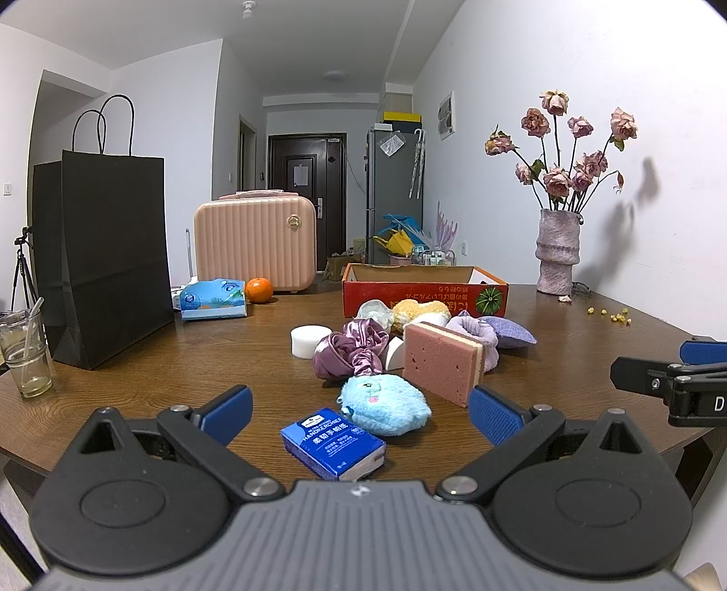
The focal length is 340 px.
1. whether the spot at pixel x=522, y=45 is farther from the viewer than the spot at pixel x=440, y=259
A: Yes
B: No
B
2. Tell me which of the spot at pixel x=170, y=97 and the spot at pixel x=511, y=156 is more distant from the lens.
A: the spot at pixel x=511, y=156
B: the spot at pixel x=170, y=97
B
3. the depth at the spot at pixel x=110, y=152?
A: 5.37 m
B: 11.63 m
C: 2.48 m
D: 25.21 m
C
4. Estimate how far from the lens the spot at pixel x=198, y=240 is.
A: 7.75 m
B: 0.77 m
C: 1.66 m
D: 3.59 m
B
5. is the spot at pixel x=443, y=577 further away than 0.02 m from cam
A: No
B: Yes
B
